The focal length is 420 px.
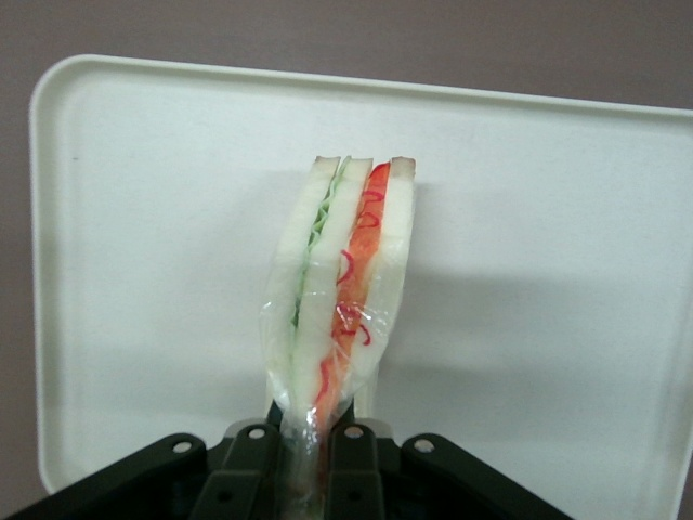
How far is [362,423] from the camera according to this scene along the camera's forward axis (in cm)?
12.8

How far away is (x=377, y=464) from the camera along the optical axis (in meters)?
0.10

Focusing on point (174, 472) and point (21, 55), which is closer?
point (174, 472)

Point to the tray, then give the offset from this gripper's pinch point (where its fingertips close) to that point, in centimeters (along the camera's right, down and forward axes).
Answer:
(541, 217), offset (11.8, -7.9, 6.6)

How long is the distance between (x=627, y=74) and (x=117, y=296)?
0.30 meters

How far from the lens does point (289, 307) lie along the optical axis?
0.452ft

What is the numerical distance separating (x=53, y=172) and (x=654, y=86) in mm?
328

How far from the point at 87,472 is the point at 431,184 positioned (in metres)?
0.27

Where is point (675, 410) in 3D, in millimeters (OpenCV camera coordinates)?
(190, 84, 244)

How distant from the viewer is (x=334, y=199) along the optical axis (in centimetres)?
16.1

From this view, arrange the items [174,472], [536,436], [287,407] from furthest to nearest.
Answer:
[536,436] → [287,407] → [174,472]

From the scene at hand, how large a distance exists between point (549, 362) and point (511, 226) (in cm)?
8.2

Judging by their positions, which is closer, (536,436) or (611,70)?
(611,70)

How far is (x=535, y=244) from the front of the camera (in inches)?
9.12

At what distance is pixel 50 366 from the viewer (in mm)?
251

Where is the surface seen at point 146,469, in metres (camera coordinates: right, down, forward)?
(-0.049, 0.049, 0.101)

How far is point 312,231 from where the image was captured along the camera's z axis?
15.1 cm

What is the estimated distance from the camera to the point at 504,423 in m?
0.25
